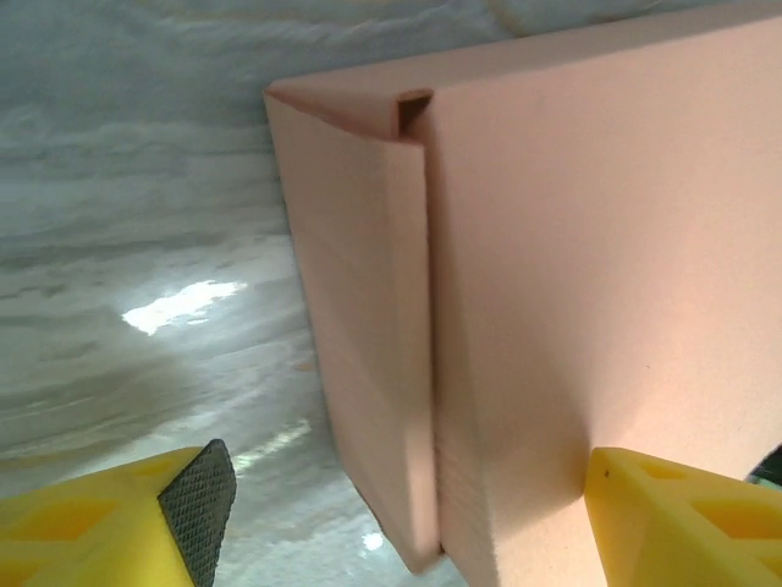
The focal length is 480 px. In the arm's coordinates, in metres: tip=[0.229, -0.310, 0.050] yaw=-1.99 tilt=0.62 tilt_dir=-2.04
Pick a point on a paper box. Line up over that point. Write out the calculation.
Paper box: at (535, 223)
Where the gripper would land: (403, 474)
Offset right in the picture ≈ 0.014 m
Offset up in the picture ≈ 0.051 m
Picture right, in the arm's axes = (cos(yaw), sin(yaw)) = (cos(-1.99), sin(-1.99)) = (-0.407, -0.913)
Picture up, in the arm's axes = (-sin(yaw), cos(yaw)) = (0.913, -0.407)
Move = offset right × picture right + offset up × picture up = 0.014 × (-0.407, -0.913) + 0.051 × (0.913, -0.407) = (0.041, -0.034) m
New position = tip + move = (0.229, -0.310) + (0.041, -0.034) = (0.270, -0.344) m
Distance to move = √(0.041² + (-0.034)²) = 0.053 m
Already lined up (within 0.02 m)? 0.053 ≥ 0.02, so no
